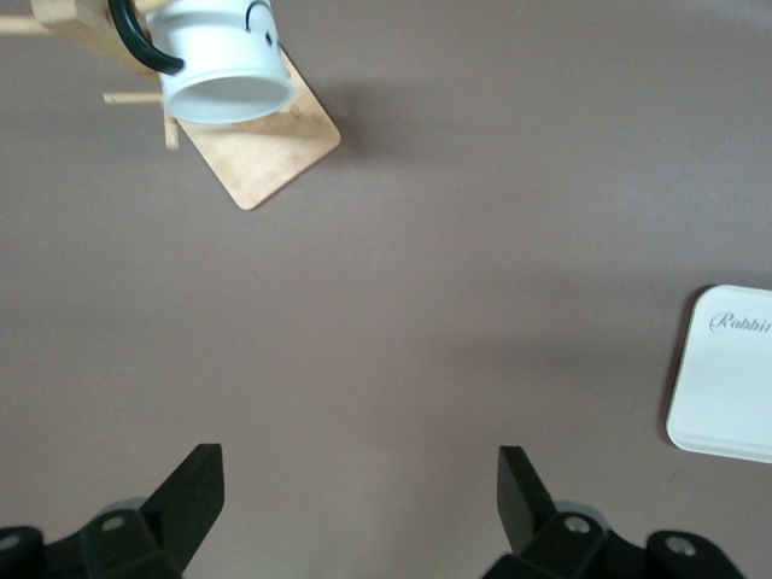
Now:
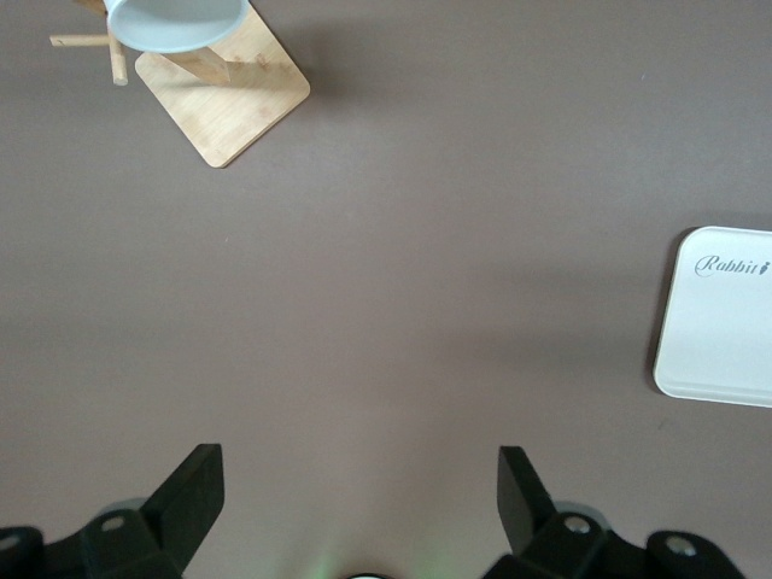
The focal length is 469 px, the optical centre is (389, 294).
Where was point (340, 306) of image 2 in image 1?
[360, 348]
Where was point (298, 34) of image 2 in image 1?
[332, 87]
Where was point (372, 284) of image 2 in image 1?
[392, 327]
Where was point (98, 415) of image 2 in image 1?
[116, 443]
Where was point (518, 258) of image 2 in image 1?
[535, 308]
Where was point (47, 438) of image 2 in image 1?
[65, 463]
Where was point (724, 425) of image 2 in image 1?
[736, 480]
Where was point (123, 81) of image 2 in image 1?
[175, 146]
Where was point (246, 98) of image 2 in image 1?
[279, 145]
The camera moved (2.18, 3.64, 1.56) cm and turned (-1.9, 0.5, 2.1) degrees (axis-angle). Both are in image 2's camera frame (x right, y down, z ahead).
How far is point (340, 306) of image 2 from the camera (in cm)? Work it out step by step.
Same point in image 1: (360, 348)
Lens distortion: small
Without the rotation = (360, 348) rotated by (1.9, -0.5, -2.1) degrees = (358, 333)
Disparity in y = 333 - 306 = 27 px
Pixels from centre = 333 - 294 = 39 px
Depth = (focal length * move down - pixels from centre * move ahead) / disparity = (469 * 3.64 - 39 * 1.56) / 27 = (1707.16 - 60.84) / 27 = 1646.32 / 27 = 61.0 cm
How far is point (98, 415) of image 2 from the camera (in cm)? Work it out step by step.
Same point in image 1: (116, 443)
Lens distortion: small
Without the rotation = (116, 443) rotated by (1.9, -0.5, -2.1) degrees = (119, 437)
Disparity in y = 437 - 415 = 22 px
Pixels from centre = 437 - 294 = 143 px
Depth = (focal length * move down - pixels from centre * move ahead) / disparity = (469 * 3.64 - 143 * 1.56) / 22 = (1707.16 - 223.08) / 22 = 1484.08 / 22 = 67.5 cm
